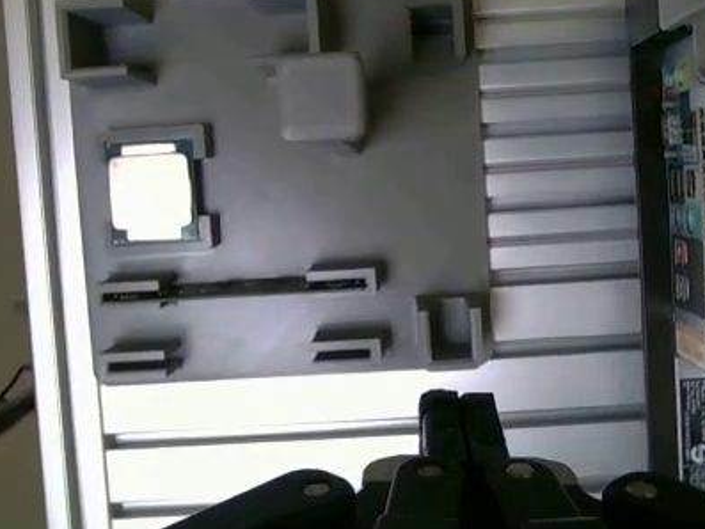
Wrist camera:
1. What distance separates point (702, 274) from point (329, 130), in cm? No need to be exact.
roughly 19 cm
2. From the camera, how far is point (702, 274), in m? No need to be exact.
roughly 0.31 m
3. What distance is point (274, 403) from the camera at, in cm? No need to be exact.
roughly 39 cm
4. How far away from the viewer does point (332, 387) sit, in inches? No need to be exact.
roughly 15 in
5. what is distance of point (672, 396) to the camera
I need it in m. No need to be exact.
roughly 0.35 m
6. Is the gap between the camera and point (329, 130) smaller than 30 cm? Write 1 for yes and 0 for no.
1
